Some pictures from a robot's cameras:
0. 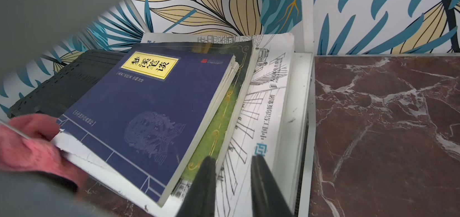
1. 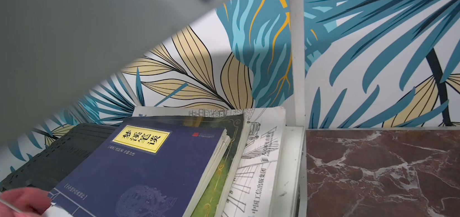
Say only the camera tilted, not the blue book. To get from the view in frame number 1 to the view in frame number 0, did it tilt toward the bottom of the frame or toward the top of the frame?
Toward the bottom of the frame.

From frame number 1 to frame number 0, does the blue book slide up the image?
Yes.

